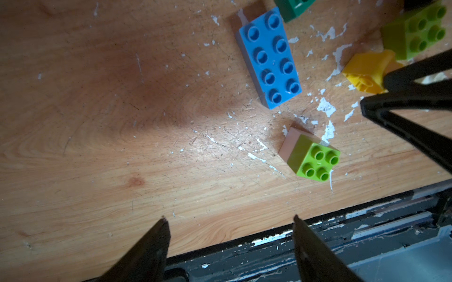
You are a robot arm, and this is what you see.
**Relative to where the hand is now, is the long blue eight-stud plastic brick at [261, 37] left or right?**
right

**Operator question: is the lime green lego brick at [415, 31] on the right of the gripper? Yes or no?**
yes

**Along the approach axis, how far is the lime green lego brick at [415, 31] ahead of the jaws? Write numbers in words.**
nine centimetres

